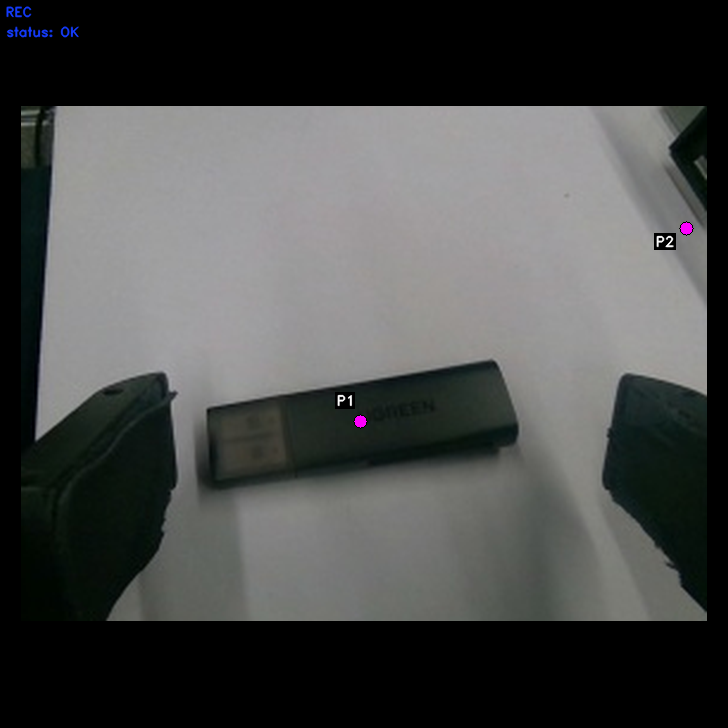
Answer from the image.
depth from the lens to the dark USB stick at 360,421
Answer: Around 104 mm
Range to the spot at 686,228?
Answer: Around 146 mm
